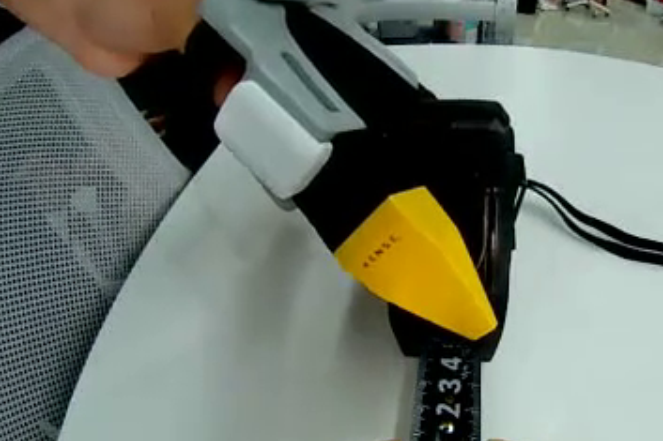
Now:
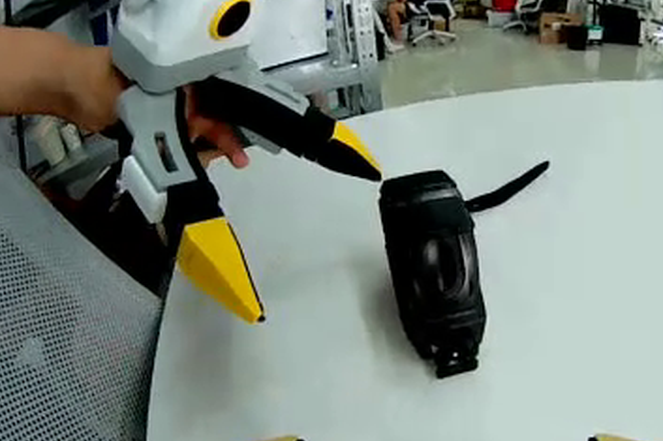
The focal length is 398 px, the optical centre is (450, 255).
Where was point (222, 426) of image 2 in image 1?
[181, 321]
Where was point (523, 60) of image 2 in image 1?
out of view
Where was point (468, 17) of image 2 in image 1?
out of view
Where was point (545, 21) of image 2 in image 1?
out of view
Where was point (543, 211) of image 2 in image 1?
[634, 200]
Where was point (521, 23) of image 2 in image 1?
out of view
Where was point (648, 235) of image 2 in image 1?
out of view
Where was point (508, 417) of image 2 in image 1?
out of view
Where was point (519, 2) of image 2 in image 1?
out of view
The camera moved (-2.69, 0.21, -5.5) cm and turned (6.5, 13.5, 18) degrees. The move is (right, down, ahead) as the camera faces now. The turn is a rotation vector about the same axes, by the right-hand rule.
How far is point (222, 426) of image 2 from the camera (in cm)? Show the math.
In image 1: (181, 321)
Lens distortion: too large to triangulate
Depth ~ 18.6 cm
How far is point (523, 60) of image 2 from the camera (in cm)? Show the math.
In image 1: out of view, so can't triangulate
Depth ~ 351.2 cm
